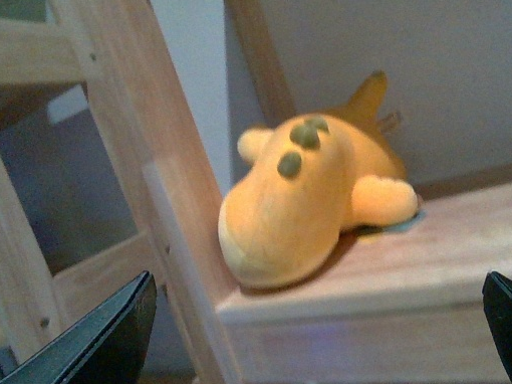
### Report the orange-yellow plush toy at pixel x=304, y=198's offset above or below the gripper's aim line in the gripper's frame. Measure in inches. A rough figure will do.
Down: 3 in

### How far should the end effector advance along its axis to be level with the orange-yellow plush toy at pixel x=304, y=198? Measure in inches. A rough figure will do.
7 in

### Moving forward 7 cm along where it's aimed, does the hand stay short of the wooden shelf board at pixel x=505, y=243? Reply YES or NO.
YES

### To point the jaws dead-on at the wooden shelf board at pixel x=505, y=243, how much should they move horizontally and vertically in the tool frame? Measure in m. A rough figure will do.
Right: 0.14 m, down: 0.10 m

